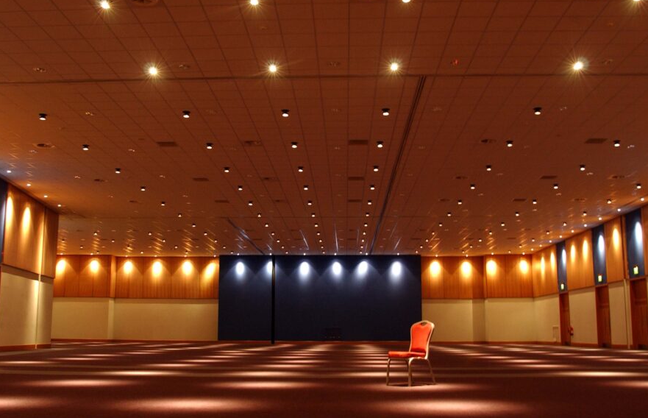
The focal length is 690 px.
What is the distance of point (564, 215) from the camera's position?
26625 millimetres

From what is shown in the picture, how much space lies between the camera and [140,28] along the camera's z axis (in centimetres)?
1034

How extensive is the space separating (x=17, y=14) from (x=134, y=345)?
23.5 m

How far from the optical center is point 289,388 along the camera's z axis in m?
8.83

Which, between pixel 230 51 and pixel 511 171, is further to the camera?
pixel 511 171

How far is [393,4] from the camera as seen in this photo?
955 centimetres

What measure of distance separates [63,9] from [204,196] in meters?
13.5

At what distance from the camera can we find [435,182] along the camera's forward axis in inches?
819

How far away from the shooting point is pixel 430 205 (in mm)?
24475

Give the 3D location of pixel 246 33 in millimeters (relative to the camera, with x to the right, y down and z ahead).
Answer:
(-1178, -2674, 10514)

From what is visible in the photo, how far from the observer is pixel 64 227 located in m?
30.2

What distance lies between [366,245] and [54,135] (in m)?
20.7

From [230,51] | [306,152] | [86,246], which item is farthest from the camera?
[86,246]

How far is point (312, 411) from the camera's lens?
6.34 meters

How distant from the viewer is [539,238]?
3311cm

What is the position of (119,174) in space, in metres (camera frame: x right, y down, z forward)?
(-5.93, -0.99, 19.96)

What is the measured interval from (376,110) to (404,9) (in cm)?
440

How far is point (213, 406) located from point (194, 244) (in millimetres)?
28807

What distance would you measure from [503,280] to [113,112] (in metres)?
30.0

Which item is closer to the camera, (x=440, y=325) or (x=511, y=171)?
(x=511, y=171)

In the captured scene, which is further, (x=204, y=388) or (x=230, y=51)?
(x=230, y=51)

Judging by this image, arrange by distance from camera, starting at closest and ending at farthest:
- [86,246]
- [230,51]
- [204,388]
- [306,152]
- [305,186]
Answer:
[204,388] → [230,51] → [306,152] → [305,186] → [86,246]

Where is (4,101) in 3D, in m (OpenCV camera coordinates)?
(-6.37, -2.14, 13.66)
